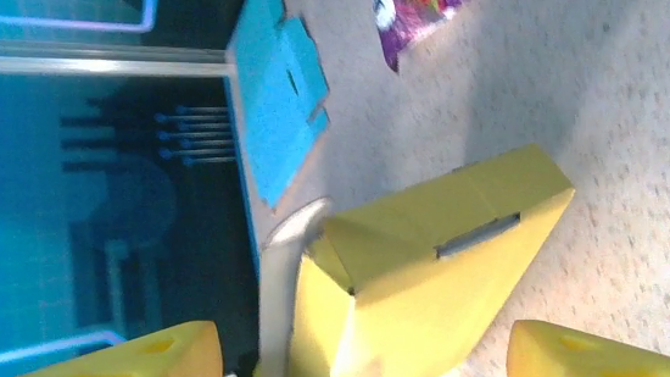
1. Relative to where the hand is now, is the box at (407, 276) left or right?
Right!
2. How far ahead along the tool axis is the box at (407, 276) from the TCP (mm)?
84 mm ahead.
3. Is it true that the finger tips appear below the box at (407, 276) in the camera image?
Yes.
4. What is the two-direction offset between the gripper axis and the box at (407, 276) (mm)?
Move the gripper 19 mm to the right and 51 mm down.
